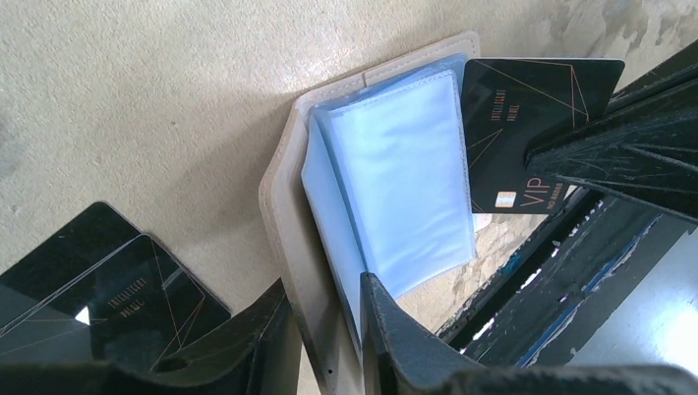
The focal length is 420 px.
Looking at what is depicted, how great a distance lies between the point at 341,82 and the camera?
0.166m

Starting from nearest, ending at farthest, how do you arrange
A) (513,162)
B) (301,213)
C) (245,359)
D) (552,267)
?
(245,359) → (301,213) → (513,162) → (552,267)

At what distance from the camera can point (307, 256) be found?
5.03 inches

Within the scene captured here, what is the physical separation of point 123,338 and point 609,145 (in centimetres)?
19.9

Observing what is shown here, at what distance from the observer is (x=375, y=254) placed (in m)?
0.185

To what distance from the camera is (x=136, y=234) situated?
0.149m

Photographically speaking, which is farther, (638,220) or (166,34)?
(638,220)

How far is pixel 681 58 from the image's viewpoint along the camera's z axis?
14.8 cm

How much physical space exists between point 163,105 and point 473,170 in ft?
0.430

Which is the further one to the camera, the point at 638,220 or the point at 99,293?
the point at 638,220

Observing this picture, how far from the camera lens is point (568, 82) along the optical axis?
155 millimetres

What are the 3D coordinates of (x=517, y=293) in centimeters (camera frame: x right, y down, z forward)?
(11.0, 6.3, 27.2)

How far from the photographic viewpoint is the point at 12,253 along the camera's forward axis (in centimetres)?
13.4

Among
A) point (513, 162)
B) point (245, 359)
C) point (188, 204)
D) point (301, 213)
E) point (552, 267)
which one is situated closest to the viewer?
point (245, 359)

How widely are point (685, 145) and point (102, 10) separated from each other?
0.200 m

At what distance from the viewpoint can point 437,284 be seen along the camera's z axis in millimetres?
236

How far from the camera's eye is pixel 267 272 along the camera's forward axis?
181mm

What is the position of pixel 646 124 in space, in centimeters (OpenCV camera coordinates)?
(10.4, -2.6, 14.6)

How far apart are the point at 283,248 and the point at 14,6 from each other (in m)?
0.098

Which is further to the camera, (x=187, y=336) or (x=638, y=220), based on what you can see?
(x=638, y=220)

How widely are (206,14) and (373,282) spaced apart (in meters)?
0.101

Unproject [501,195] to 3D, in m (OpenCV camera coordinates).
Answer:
(0.072, -0.001, 0.199)

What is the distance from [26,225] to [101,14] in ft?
0.229
